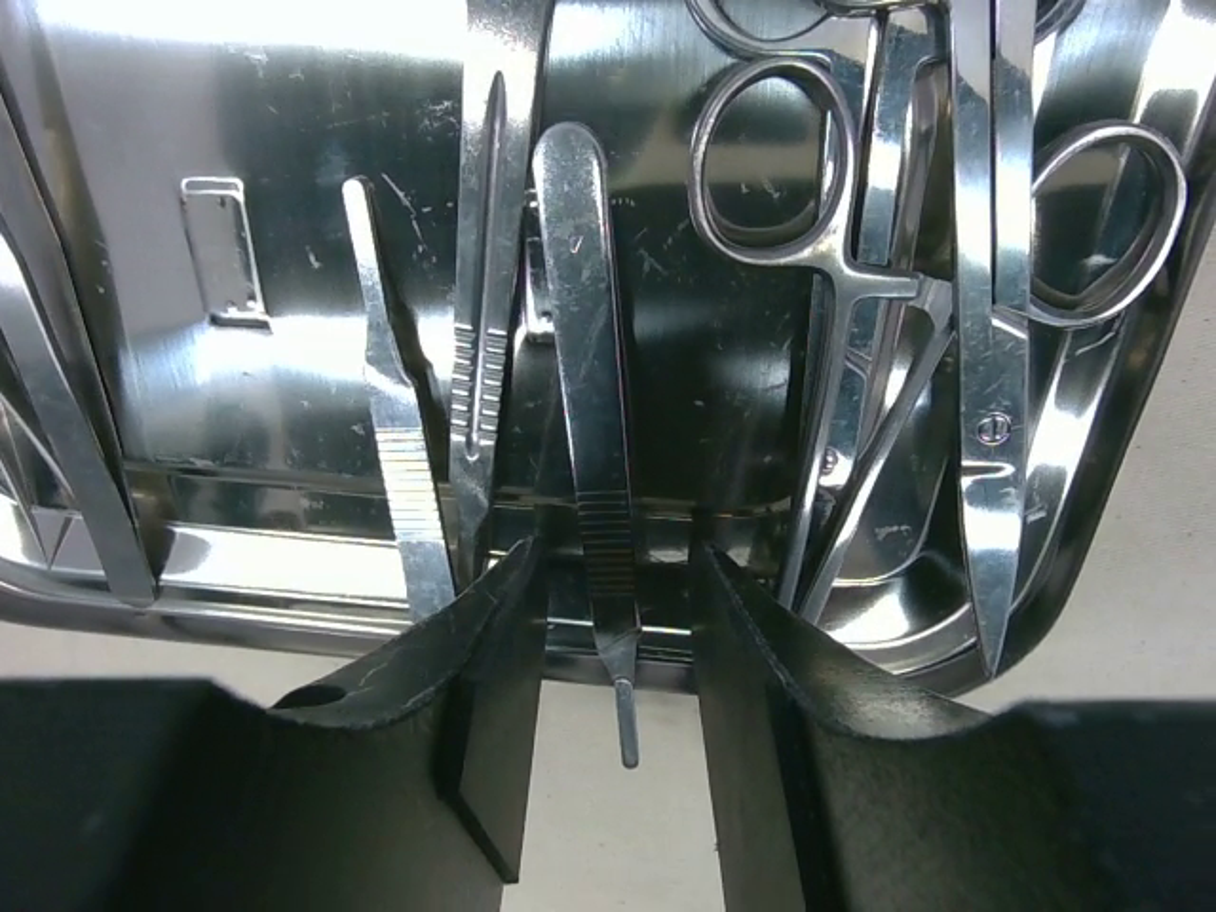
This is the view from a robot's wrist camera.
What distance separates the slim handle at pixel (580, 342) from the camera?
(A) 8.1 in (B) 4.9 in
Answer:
B
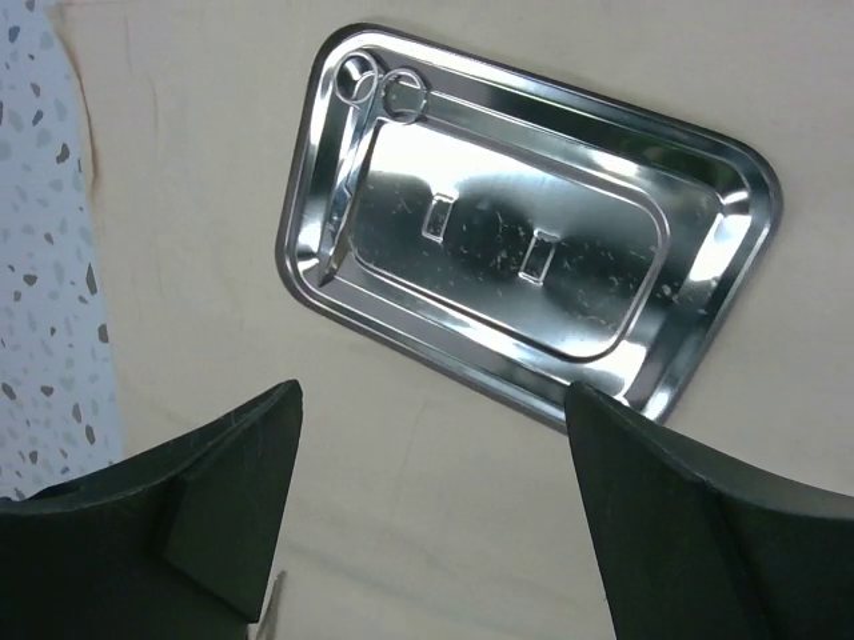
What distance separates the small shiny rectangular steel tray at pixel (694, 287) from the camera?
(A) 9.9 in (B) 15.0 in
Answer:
A
